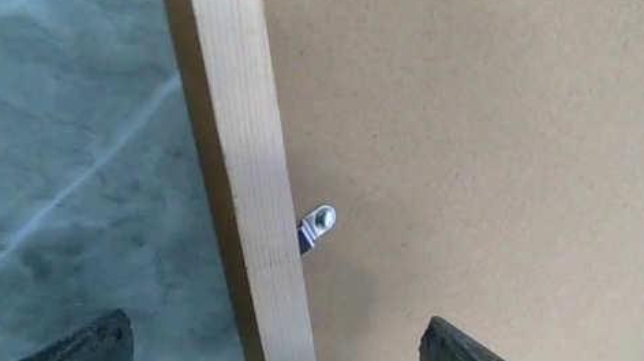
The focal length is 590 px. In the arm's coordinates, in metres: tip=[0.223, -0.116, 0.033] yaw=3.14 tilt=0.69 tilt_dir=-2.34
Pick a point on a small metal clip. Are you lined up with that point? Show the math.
Small metal clip: at (317, 224)
Where the gripper would land, going straight down: (269, 317)
Gap right in the picture ≈ 0.018 m
Gap up in the picture ≈ 0.020 m
Picture right, in the arm's axes = (cos(yaw), sin(yaw)) = (cos(3.14), sin(3.14)) = (-1.000, 0.002)
Picture up, in the arm's axes = (-sin(yaw), cos(yaw)) = (-0.002, -1.000)
Move = gap right × picture right + gap up × picture up = 0.018 × (-1.000, 0.002) + 0.020 × (-0.002, -1.000) = (-0.018, -0.020) m
Goal = tip + move = (0.223, -0.116) + (-0.018, -0.020) = (0.205, -0.136) m
Distance to move = √((-0.018)² + (-0.020)²) = 0.027 m
Lined up (within 0.02 m)? 0.027 ≥ 0.02, so no
